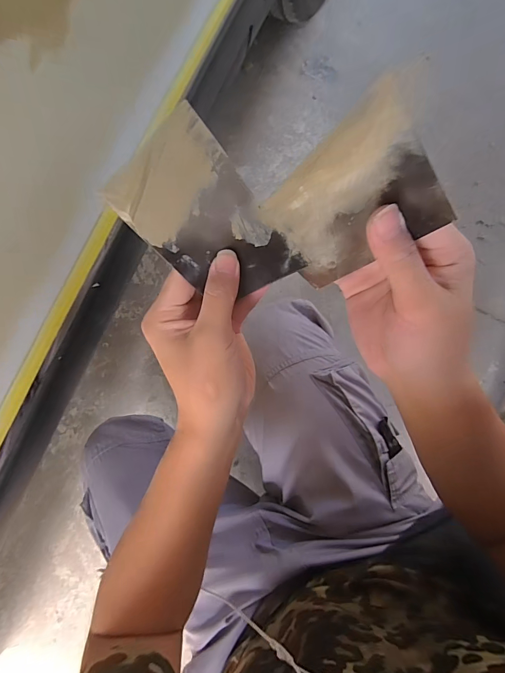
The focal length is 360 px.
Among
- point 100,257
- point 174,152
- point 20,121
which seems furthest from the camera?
point 100,257

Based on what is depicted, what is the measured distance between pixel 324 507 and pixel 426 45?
48.96 inches

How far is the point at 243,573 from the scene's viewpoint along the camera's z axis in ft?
1.51

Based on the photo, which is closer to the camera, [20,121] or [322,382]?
[20,121]

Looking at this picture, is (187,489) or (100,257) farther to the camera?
(100,257)

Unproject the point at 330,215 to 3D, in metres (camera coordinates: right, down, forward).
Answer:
(0.047, -0.073, 0.214)

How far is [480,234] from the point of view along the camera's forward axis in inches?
33.75

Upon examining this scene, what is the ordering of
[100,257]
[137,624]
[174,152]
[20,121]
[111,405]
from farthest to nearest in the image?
1. [111,405]
2. [100,257]
3. [137,624]
4. [20,121]
5. [174,152]

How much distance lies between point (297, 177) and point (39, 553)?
91.4 centimetres

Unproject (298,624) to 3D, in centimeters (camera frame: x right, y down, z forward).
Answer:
(4.3, 26.8, 33.2)

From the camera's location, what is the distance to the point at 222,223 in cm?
24.0

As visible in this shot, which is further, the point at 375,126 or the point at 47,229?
the point at 47,229

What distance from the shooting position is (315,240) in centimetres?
23.7

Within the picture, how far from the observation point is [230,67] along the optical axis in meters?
0.58

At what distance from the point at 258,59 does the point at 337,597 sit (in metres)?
1.18

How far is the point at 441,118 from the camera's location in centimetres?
95.9

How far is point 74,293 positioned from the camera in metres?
0.40

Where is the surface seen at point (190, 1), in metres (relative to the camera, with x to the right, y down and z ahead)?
(-0.078, -0.419, 0.444)

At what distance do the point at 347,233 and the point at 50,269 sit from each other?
0.29m

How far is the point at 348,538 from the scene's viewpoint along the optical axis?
0.45m

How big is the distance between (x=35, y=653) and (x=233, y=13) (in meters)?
1.21

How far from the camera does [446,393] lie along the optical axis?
23.3 cm

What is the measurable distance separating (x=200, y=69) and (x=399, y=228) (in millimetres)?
429
